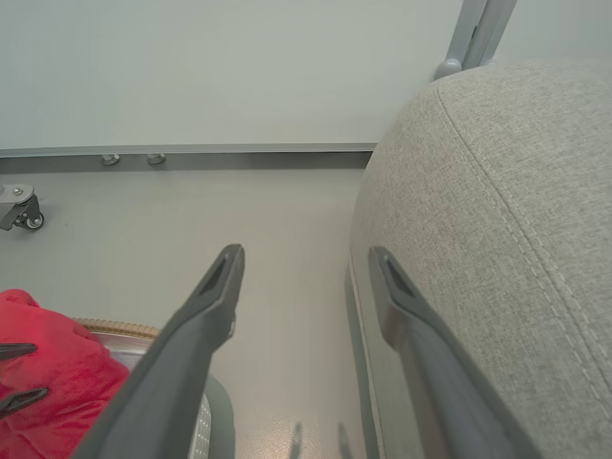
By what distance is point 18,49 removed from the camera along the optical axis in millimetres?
454

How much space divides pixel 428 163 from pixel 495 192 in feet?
0.189

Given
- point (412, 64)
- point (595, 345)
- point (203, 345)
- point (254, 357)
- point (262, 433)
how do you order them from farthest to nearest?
point (412, 64)
point (254, 357)
point (262, 433)
point (595, 345)
point (203, 345)

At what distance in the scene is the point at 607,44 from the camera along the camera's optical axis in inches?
19.36

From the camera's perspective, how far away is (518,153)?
185 millimetres

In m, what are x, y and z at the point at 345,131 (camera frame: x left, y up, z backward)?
(-0.077, 0.190, -0.608)

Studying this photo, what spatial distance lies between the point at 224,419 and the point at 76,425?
0.175 meters

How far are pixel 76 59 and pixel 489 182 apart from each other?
61.2 cm

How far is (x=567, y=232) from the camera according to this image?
14.9cm

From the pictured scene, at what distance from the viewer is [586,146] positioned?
0.564 feet

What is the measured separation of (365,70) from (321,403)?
1.666 ft

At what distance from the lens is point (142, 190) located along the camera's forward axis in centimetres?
63.6

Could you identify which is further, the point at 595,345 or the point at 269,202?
the point at 269,202

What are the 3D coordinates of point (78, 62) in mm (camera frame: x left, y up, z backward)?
(369, 272, -478)

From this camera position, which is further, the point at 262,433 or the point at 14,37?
the point at 14,37

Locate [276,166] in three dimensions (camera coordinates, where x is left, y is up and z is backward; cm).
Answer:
(6.5, 14.1, -69.3)

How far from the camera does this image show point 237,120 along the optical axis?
57.6cm

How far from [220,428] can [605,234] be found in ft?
1.362

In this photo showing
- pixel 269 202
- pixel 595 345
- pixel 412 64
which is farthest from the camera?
pixel 269 202

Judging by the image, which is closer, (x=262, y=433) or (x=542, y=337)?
(x=542, y=337)

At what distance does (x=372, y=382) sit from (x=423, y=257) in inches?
6.03

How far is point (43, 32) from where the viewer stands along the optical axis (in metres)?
0.439

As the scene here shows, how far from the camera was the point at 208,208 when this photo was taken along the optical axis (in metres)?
0.608
